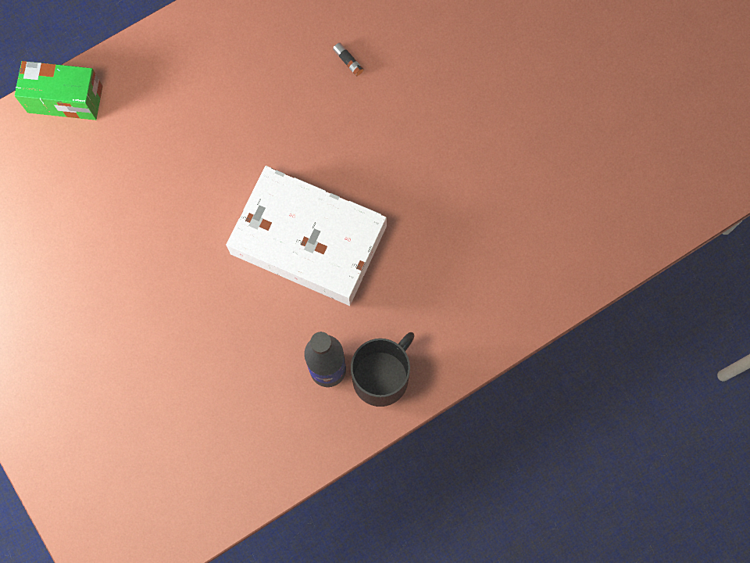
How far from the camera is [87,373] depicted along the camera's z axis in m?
1.801

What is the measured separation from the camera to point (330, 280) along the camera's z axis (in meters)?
1.778

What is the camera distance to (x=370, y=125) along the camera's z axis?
6.256ft

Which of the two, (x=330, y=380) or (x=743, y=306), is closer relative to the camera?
(x=330, y=380)

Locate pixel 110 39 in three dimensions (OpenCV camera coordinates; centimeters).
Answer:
(-47.1, -43.1, 195.0)

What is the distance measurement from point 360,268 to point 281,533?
106.8cm

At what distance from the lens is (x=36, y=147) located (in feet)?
6.231

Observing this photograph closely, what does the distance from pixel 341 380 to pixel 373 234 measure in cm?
24.5

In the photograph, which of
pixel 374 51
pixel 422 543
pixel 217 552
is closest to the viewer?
pixel 217 552

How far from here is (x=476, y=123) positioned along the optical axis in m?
1.907

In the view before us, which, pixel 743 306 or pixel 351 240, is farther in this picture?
pixel 743 306

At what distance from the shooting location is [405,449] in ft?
8.771

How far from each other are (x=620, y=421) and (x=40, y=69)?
1598 millimetres

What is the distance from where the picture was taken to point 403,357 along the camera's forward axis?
1.734 meters

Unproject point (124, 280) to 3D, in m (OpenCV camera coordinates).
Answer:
(-0.421, -0.002, 1.840)

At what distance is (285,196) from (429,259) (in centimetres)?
26.3

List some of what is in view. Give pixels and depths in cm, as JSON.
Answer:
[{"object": "battery", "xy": [348, 59], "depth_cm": 191.9}, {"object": "bottle", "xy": [325, 360], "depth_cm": 162.7}]

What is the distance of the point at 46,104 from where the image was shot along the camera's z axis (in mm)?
1865
